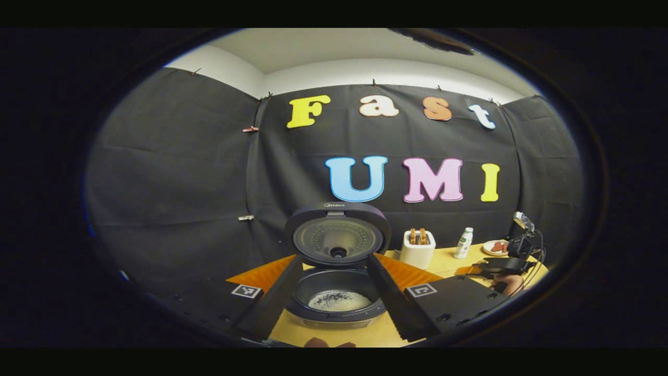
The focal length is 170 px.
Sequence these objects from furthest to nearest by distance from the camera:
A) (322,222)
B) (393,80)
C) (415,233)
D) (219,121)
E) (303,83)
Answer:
1. (303,83)
2. (393,80)
3. (219,121)
4. (415,233)
5. (322,222)

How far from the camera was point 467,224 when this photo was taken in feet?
2.407

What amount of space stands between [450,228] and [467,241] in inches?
9.07

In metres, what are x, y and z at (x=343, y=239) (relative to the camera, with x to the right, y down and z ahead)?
(0.025, 0.136, 0.397)

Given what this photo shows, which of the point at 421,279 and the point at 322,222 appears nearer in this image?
the point at 421,279

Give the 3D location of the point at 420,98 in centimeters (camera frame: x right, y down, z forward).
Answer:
(55.5, -66.9, 79.4)

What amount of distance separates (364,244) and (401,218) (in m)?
0.573

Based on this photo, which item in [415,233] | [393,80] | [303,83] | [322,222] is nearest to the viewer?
[322,222]

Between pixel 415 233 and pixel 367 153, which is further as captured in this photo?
pixel 367 153

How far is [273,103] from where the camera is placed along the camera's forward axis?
965 millimetres

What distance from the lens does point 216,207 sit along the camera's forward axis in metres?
0.798

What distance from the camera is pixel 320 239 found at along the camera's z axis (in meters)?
0.395

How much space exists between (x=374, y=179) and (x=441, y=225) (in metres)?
0.509

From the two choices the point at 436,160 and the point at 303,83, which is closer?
the point at 436,160

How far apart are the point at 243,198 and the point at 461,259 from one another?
134.3 cm

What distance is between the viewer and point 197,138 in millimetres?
624

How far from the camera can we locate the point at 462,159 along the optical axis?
2.419 feet

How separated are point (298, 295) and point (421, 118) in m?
1.108

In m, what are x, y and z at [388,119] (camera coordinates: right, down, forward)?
(0.326, -0.483, 0.863)

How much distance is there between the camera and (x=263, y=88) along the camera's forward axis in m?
1.159

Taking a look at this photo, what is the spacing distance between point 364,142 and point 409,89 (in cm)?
55.7

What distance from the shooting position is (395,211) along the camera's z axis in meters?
0.886

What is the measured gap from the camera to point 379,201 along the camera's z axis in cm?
90.8
